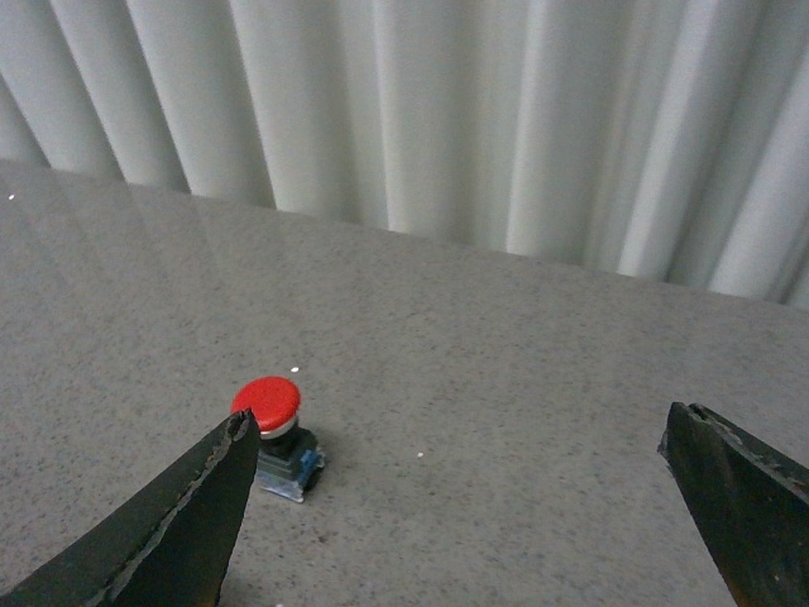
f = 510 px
The forward distance from the fingertips along the gripper's axis to the red button at (273, 397) is 141 millimeters.
To line the gripper up with the red button at (273, 397), it needs to move 81 millimeters to the left.
